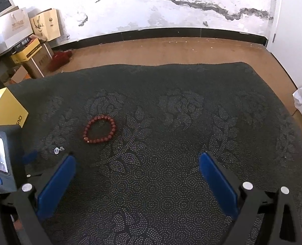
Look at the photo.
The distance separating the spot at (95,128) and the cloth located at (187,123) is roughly 176 mm.
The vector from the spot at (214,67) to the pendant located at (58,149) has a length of 414 mm.
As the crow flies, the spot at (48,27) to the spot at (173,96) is 1570 mm.
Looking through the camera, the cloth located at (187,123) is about 272 mm away.
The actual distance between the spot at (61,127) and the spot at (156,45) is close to 1238 mm.
